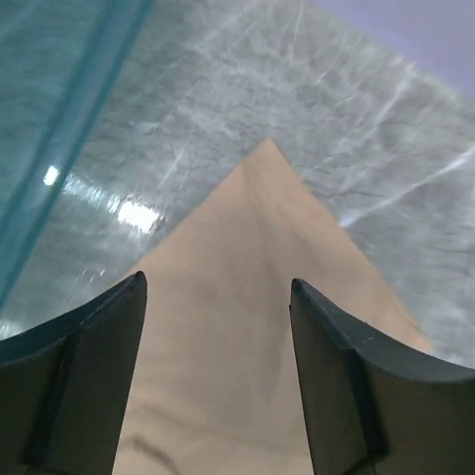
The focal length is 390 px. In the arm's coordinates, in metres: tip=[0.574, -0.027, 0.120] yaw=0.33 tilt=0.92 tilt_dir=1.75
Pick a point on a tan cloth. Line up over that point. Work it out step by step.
Tan cloth: pixel (216, 410)
Going straight down, the gripper lands at: (196, 272)
Offset right in the picture ≈ 0.014 m
Offset up in the picture ≈ -0.088 m
Picture right, in the arm's axes = (cos(yaw), sin(yaw)) = (cos(0.33), sin(0.33)) = (0.946, 0.324)
Picture up, in the arm's axes = (-sin(yaw), cos(yaw)) = (-0.324, 0.946)
Move = offset right × picture right + offset up × picture up = 0.014 × (0.946, 0.324) + (-0.088) × (-0.324, 0.946) = (0.042, -0.079) m
Target = tip + move = (0.574, -0.027) + (0.042, -0.079) = (0.616, -0.106) m
Distance to move = √(0.042² + (-0.079)²) = 0.089 m
Lined up already (within 0.02 m)? 0.089 ≥ 0.02, so no
